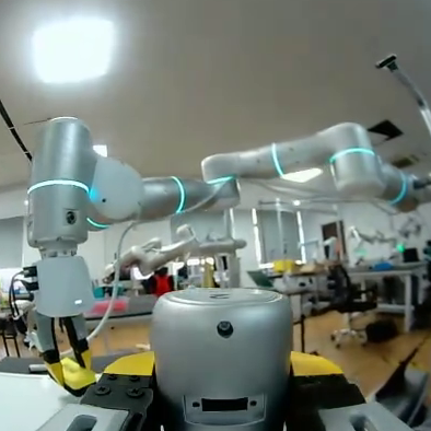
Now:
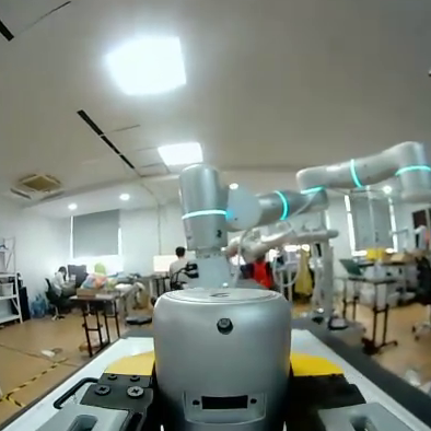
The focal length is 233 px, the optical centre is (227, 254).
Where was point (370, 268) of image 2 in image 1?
[278, 280]
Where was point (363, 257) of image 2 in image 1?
[271, 269]
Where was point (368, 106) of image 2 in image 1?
[288, 116]
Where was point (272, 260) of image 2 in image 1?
[175, 274]
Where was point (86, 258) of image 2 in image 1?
out of view
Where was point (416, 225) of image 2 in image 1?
[325, 237]
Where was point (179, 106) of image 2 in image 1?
[92, 101]
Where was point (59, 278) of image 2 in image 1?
out of view
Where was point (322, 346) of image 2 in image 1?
hidden
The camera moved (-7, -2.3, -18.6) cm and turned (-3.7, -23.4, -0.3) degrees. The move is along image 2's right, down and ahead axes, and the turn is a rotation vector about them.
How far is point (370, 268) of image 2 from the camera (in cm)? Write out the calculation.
In image 1: (278, 280)
Lens distortion: too large to triangulate
Estimated depth: about 401.5 cm
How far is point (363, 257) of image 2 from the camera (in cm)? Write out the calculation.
In image 1: (271, 269)
Lens distortion: too large to triangulate
Estimated depth: about 435.6 cm
